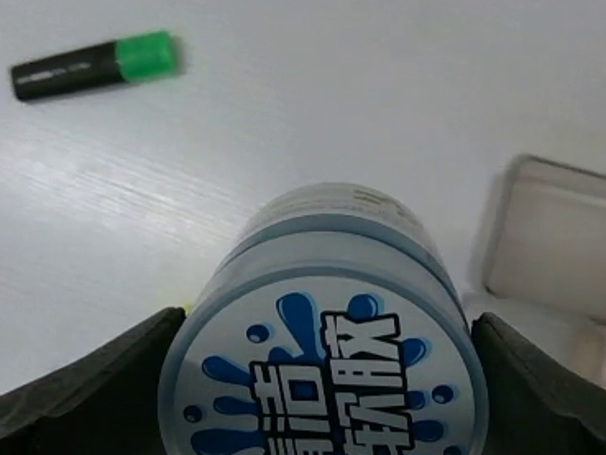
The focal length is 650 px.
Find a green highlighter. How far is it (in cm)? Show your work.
Position in the image: (135, 58)
Edge pixels: (12, 83), (178, 50)
Size in pixels = √((178 − 12)² + (83 − 50)²) = 169 px
True size ≈ 10.7 cm
Distance from the camera = focal length × true size ÷ size in pixels = 650 × 10.7 ÷ 169 = 41.2 cm
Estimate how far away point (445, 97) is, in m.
0.41
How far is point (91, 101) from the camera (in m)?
0.41
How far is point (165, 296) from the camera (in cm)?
40.9
